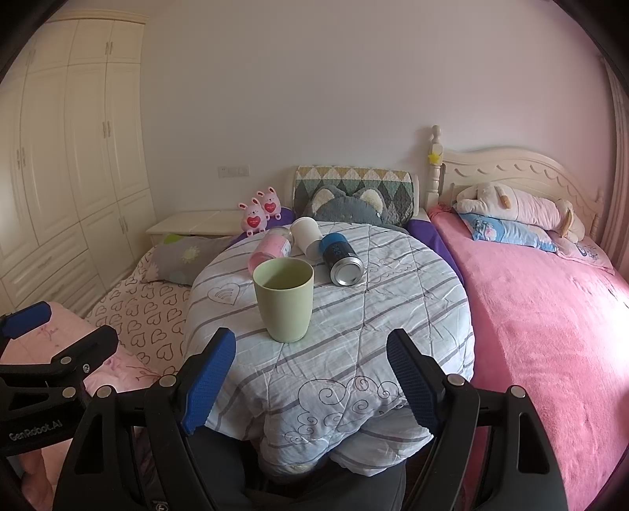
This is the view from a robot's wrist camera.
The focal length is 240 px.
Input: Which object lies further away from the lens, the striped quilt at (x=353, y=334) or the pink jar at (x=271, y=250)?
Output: the pink jar
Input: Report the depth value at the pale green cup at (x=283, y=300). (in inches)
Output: 11.3 inches
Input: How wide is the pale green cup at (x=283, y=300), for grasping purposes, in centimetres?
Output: 7.0 centimetres
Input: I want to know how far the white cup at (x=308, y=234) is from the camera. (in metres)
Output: 0.538 metres
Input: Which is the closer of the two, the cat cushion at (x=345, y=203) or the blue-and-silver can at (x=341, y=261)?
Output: the blue-and-silver can
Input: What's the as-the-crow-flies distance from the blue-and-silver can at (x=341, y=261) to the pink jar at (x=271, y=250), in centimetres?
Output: 13.2 centimetres
